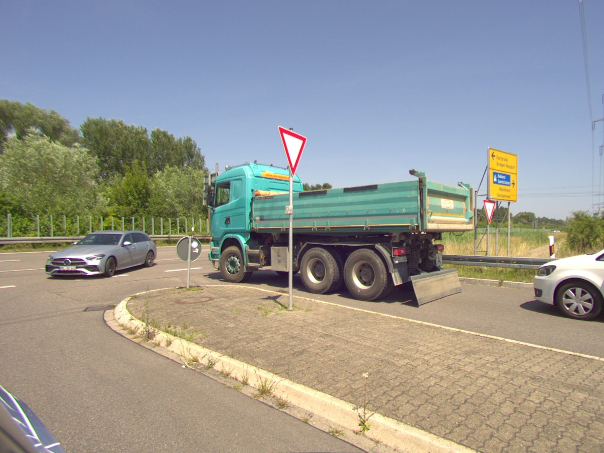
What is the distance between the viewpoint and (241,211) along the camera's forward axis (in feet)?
35.2

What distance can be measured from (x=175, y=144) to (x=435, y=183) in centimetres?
7440

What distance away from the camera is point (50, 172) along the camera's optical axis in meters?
24.9

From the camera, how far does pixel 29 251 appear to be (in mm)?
20969

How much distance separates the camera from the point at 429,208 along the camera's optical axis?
6.83m

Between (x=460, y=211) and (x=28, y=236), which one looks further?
(x=28, y=236)

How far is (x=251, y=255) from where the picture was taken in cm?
1045

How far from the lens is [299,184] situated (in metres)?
12.1

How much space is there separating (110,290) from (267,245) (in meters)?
4.11

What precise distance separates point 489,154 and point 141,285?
10.9 metres

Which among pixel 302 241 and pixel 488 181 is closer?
pixel 302 241

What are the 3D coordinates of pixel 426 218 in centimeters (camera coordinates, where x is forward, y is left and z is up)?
(686, -231, 15)

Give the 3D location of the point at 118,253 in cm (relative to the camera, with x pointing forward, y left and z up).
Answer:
(1333, 630, -90)

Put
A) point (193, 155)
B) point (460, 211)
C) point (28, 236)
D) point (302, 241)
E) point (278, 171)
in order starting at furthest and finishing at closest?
1. point (193, 155)
2. point (28, 236)
3. point (278, 171)
4. point (302, 241)
5. point (460, 211)

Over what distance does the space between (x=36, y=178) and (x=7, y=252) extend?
221 inches

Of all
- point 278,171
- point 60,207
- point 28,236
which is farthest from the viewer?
point 60,207

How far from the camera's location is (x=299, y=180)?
12.1m

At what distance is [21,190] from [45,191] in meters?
1.24

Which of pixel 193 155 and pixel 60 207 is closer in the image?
pixel 60 207

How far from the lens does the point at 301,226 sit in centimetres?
903

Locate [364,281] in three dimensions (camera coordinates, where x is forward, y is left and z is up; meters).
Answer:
(8.06, -1.35, -1.15)

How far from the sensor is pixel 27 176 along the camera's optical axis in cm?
2525

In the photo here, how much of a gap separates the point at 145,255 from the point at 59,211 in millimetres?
13055
